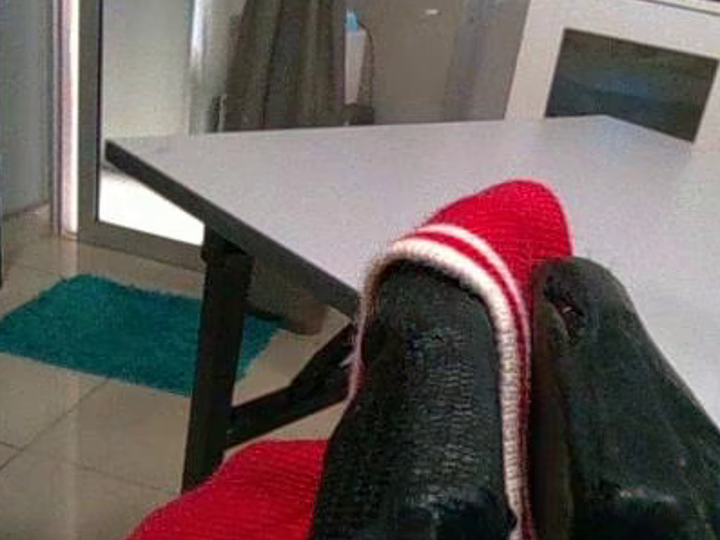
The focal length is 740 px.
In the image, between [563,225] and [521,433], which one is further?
[563,225]

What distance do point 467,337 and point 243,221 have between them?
383mm

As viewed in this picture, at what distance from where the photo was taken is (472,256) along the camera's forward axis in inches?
3.03

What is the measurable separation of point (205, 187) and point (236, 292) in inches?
6.65

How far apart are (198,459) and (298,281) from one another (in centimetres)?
33.8

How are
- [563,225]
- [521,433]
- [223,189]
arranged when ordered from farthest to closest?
1. [223,189]
2. [563,225]
3. [521,433]

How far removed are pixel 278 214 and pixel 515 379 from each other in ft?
1.309

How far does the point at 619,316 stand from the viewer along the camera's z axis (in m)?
0.073

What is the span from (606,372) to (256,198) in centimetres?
43.4

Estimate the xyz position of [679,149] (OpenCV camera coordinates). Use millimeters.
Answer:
(404, -152, 879)

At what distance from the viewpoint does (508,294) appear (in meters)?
0.077

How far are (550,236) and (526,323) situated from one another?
21mm

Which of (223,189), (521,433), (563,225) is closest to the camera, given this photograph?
(521,433)

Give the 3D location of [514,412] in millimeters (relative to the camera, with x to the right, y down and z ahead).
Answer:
(15, 14, 72)

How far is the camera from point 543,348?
2.87 inches

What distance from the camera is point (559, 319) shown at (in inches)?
2.88

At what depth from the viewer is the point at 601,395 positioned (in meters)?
0.063

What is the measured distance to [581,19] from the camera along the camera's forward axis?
1.130 meters

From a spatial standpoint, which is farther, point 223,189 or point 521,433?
point 223,189

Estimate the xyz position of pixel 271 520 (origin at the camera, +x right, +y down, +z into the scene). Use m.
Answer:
(-0.012, 0.036, 0.108)

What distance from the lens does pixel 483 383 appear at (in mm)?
65

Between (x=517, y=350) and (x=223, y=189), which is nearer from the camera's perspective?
(x=517, y=350)

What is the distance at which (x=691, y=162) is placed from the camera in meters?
0.821
